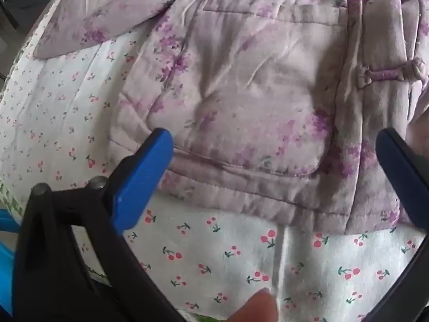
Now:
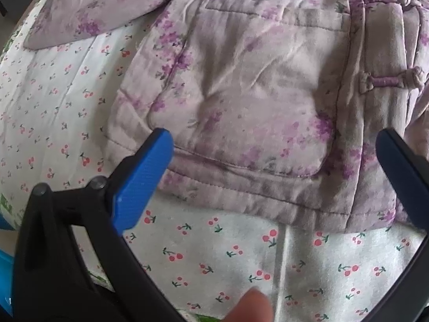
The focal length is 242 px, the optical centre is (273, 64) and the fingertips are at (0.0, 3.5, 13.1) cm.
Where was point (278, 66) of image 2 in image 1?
[273, 64]
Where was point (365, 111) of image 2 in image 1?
[363, 107]
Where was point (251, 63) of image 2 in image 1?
[246, 62]
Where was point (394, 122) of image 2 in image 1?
[394, 117]
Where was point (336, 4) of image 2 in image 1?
out of view
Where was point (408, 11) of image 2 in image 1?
[407, 2]
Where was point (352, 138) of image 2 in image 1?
[350, 135]
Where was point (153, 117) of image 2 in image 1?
[153, 118]
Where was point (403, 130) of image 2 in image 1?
[406, 125]
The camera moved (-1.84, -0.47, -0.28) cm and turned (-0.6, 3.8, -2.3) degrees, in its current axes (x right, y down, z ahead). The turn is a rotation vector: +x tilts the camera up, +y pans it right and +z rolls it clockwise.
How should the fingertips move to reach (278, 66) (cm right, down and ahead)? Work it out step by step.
Match in image 1: (273, 64)
Lens distortion: small
Corrected for the turn = (273, 64) rotated by (0.6, -3.8, 2.3) degrees = (257, 61)
Parallax in x = 257 − 278 = -21 px
Pixels from centre = 257 − 273 = -16 px
Depth = (focal length × move right − pixels from centre × move ahead) / parallax = (242 × (-1.84) − (-16) × (-0.28)) / (-21) = (-445.28 − 4.48) / (-21) = -449.76 / (-21) = 21.4 cm
Right of the camera = (x − centre x) × depth / focal length = (278 − 273) × 21.4 / 242 = 0.4 cm
Down from the camera = (y − centre y) × depth / focal length = (66 − 64) × 21.4 / 242 = 0.2 cm
From the fingertips = (right, down, depth) − fingertips = (0.4, 0.2, 21.4) − (0.0, 3.5, 13.1) = (0.4, -3.3, 8.3) cm
Would the fingertips close on that exact spot? no
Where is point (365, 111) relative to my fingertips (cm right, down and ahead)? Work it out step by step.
Match in image 1: (363, 107)
Lens distortion: small
Corrected for the turn = (363, 107) rotated by (0.6, -3.8, 2.3) degrees = (343, 107)
Parallax in x = 343 − 365 = -22 px
Pixels from centre = 343 − 273 = 70 px
Depth = (focal length × move right − pixels from centre × move ahead) / parallax = (242 × (-1.84) − 70 × (-0.28)) / (-22) = (-445.28 − (-19.6)) / (-22) = -425.68 / (-22) = 19.3 cm
Right of the camera ≈ 7.9 cm
Down from the camera ≈ 4.1 cm
From the fingertips = (right, down, depth) − fingertips = (7.9, 4.1, 19.3) − (0.0, 3.5, 13.1) = (7.9, 0.6, 6.2) cm
Would the fingertips close on that exact spot? no
